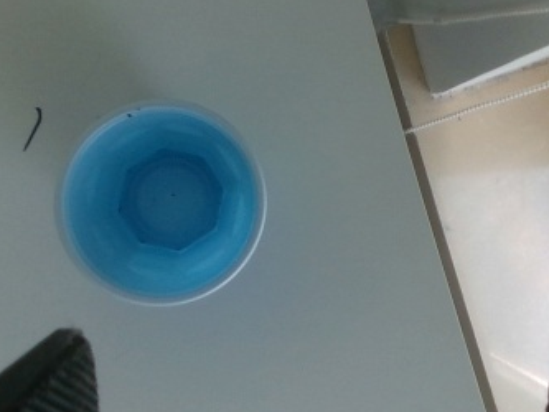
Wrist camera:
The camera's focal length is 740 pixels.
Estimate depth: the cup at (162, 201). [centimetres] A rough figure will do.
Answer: 34cm
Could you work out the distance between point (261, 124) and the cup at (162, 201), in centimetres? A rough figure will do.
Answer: 6cm
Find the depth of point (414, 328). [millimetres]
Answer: 359mm
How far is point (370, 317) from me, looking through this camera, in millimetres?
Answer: 357mm
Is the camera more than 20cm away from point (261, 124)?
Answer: Yes
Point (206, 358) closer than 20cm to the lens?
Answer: No
